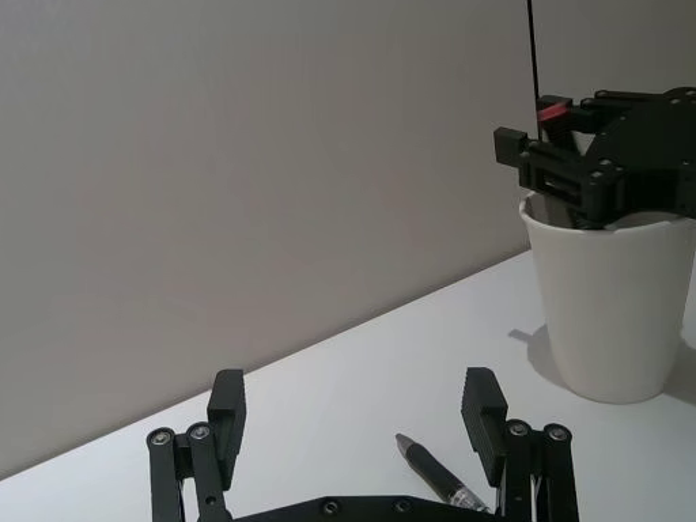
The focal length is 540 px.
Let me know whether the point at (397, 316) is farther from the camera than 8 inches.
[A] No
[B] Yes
B

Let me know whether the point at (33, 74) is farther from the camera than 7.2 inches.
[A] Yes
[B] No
A

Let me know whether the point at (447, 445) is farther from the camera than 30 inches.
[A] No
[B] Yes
A

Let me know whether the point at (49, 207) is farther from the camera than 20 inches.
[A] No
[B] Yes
A

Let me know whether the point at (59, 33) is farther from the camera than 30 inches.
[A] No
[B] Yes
A

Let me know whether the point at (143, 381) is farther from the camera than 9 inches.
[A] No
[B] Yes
B

